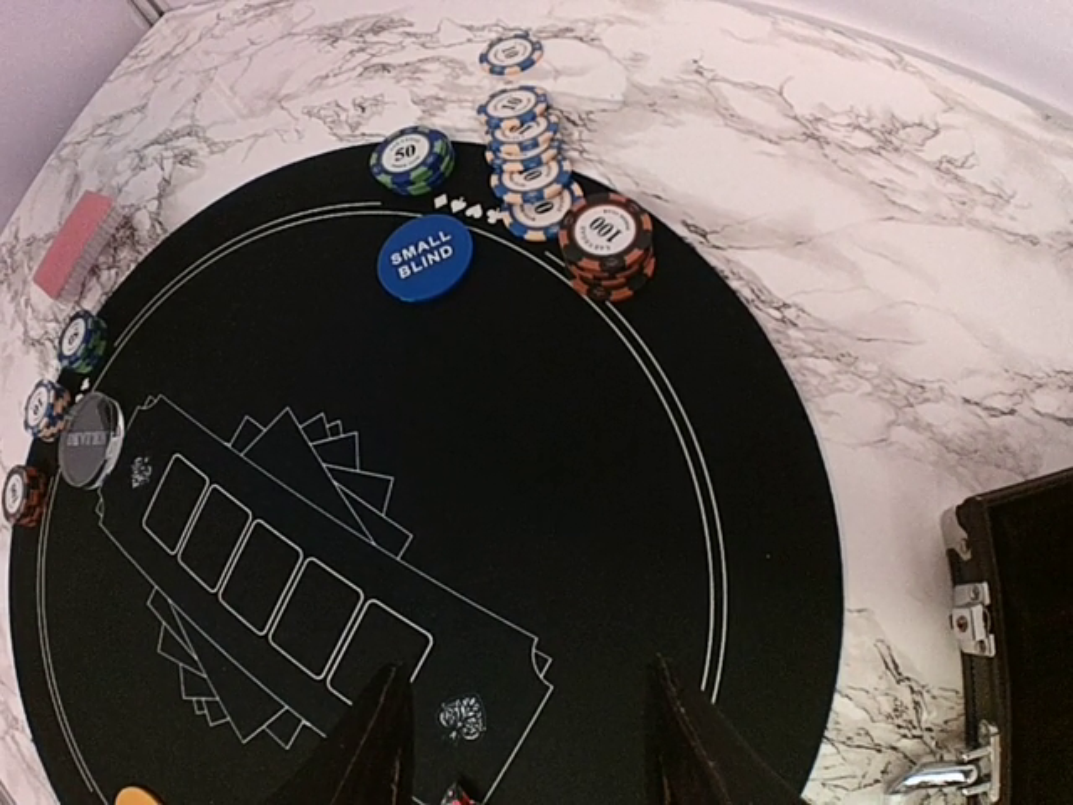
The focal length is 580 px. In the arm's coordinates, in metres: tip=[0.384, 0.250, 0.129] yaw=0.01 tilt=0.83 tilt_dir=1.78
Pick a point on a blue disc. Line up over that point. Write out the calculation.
Blue disc: at (426, 255)
Going straight down, the gripper lands at: (592, 646)
Gap right in the image ≈ -0.070 m
Gap up in the image ≈ 0.174 m
Image right, in the arm's axes = (cos(yaw), sin(yaw)) = (cos(0.01), sin(0.01)) = (1.000, 0.010)
Image up, in the arm's axes = (-sin(yaw), cos(yaw)) = (-0.010, 1.000)
Move = gap right × image right + gap up × image up = -0.070 × (1.000, 0.010) + 0.174 × (-0.010, 1.000) = (-0.072, 0.173) m
New position = tip + move = (0.384, 0.250) + (-0.072, 0.173) = (0.312, 0.423) m
Length of the move = √((-0.072)² + 0.173²) = 0.187 m
Lined up to begin with (within 0.02 m)? 0.187 ≥ 0.02, so no
